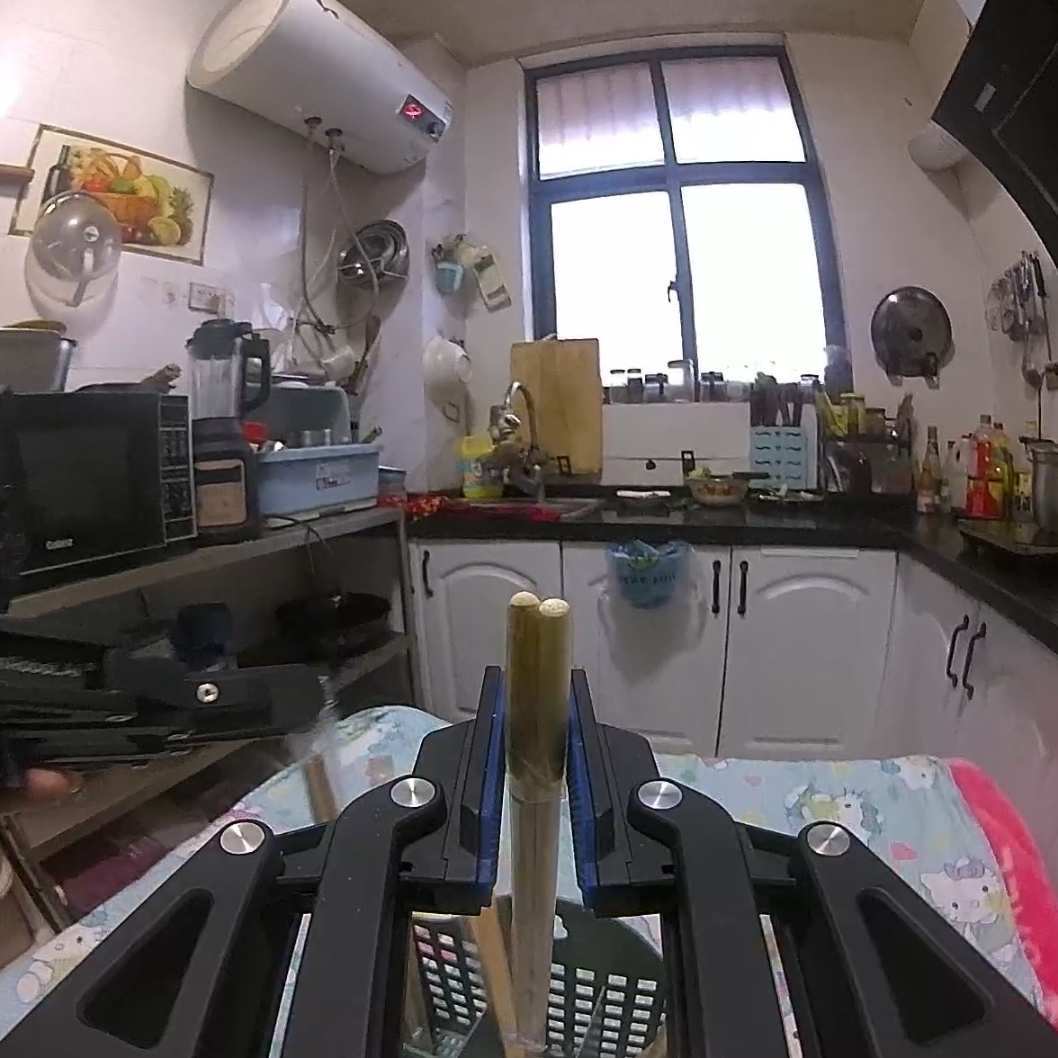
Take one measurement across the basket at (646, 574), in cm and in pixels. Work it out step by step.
True size ≈ 16.3 cm
Opposite edges: (610, 574), (683, 575)
Size in the image = √((683 − 610)² + (575 − 574)²) = 73 px
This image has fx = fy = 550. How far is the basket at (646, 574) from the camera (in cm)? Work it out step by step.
Distance = focal length × true size / size in the image = 550 × 16.3 / 73 = 122.8 cm
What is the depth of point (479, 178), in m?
1.803
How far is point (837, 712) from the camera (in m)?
1.187
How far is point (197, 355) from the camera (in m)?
0.904
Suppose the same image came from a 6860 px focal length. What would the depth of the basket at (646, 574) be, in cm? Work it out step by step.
Distance = focal length × true size / size in the image = 6860 × 16.3 / 73 = 1531.8 cm
